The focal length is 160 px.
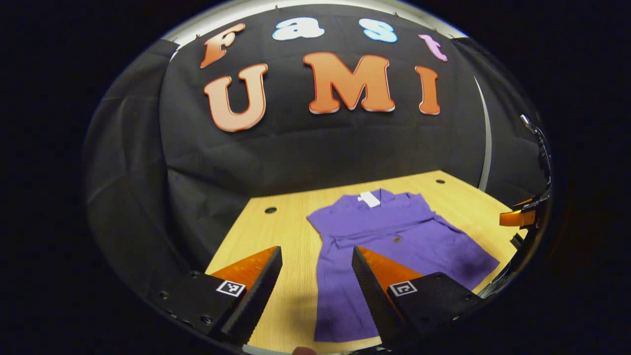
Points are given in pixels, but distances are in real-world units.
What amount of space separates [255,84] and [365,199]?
736 millimetres

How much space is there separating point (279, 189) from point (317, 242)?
0.43 metres

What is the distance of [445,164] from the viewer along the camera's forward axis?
0.80 meters

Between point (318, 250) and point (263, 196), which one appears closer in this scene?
point (318, 250)

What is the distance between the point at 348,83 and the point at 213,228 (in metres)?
1.06

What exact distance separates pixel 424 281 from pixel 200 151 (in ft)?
2.98

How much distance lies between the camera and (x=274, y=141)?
0.66 m

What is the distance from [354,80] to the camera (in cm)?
50.7

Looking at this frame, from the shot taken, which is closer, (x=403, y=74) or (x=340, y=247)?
(x=340, y=247)

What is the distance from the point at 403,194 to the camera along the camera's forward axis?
620mm

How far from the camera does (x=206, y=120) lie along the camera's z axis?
0.58 m

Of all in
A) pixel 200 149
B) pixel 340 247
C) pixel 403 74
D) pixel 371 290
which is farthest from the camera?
pixel 200 149

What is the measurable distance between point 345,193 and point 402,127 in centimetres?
46.8

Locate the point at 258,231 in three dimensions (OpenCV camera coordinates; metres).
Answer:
(-0.207, 0.210, 0.521)

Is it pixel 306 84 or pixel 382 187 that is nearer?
pixel 306 84

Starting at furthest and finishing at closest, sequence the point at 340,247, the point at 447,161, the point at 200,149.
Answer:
1. the point at 447,161
2. the point at 200,149
3. the point at 340,247

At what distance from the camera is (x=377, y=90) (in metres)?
0.53

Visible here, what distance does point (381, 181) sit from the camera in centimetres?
79.4

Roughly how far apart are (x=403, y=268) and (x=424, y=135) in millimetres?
857

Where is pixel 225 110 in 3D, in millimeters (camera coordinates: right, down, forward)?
(-412, -366, 570)

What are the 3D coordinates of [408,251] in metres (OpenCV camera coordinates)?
(0.245, 0.210, 0.322)

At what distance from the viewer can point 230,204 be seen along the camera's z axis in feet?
2.62

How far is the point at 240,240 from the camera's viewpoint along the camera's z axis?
0.47m
